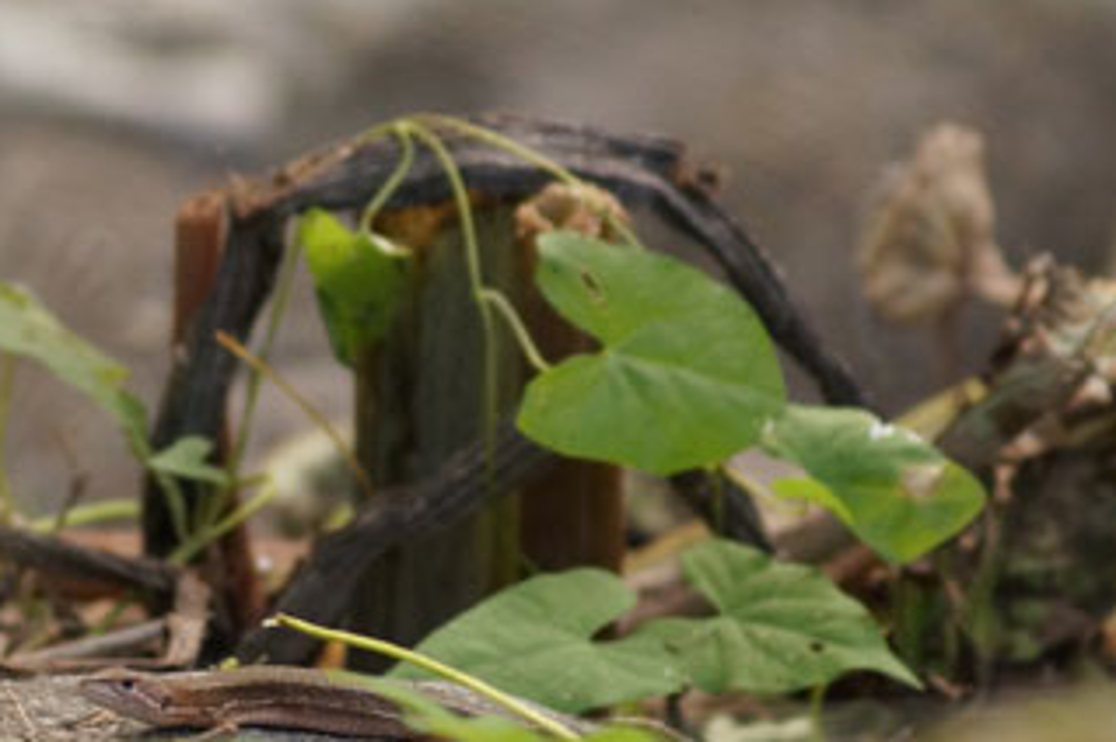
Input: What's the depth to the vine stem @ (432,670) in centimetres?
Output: 58.5
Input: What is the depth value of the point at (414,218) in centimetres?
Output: 68.1
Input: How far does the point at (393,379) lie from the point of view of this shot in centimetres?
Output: 68.7
